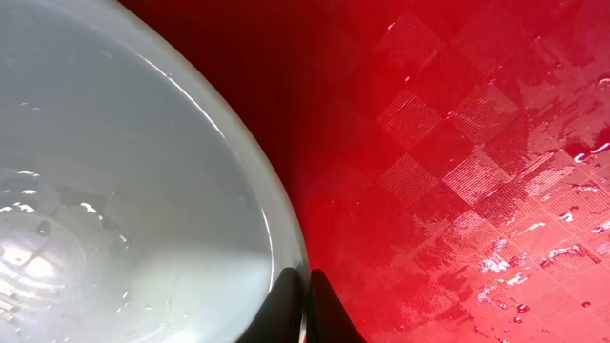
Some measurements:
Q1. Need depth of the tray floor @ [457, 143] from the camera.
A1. Approx. 80mm

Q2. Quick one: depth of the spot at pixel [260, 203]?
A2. Approx. 95mm

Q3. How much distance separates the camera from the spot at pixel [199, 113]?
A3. Approx. 87mm

